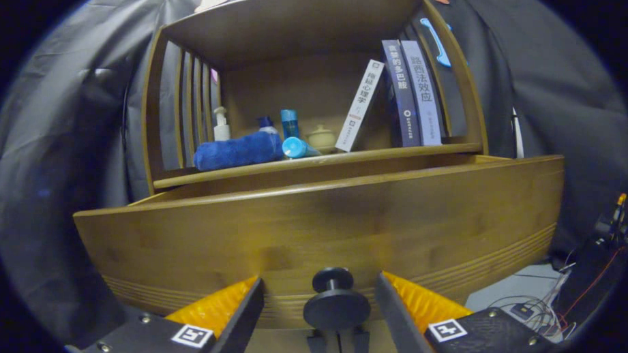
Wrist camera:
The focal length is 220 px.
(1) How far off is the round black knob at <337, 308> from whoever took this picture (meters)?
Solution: 0.112 metres
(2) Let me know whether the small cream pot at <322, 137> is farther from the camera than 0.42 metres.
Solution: yes
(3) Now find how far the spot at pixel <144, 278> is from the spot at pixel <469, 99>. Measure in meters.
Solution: 0.512 metres
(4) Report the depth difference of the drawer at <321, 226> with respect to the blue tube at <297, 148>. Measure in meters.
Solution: -0.200 metres
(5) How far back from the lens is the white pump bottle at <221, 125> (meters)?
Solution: 0.549 metres
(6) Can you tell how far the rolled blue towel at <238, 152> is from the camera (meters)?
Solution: 0.399 metres
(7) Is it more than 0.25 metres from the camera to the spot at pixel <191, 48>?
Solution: yes
